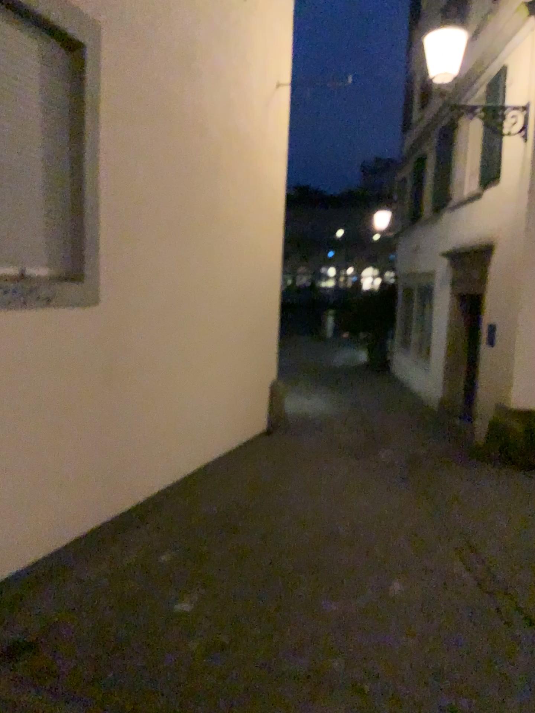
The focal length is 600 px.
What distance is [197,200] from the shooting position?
195 inches

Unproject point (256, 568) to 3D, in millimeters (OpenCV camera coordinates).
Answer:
(-58, 1271, 3457)

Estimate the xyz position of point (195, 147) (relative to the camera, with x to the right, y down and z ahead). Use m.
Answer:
(-0.58, -1.62, 4.82)

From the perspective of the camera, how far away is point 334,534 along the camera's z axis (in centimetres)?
414

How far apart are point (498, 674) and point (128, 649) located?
157 cm

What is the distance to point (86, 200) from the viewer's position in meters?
3.39

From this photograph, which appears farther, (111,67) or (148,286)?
(148,286)

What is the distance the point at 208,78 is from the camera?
16.4ft

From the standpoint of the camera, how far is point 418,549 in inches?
157

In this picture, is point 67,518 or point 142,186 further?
point 142,186

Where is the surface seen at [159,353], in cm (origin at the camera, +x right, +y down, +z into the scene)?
(-80, 4, 442)

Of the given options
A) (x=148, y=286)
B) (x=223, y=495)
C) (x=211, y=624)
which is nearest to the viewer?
(x=211, y=624)

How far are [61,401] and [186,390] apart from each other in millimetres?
1802

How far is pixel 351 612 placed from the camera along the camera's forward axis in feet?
9.77

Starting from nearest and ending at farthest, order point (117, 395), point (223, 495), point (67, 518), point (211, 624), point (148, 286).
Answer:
point (211, 624) < point (67, 518) < point (117, 395) < point (148, 286) < point (223, 495)

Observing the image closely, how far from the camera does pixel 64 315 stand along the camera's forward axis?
10.6 feet

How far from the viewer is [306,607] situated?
118 inches

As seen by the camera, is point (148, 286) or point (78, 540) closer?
point (78, 540)

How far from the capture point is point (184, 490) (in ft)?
15.8

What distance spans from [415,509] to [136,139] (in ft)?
11.5

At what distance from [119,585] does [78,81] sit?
8.89 ft

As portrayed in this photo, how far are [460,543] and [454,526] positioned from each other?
14.6 inches

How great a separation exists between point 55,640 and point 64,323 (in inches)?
61.3
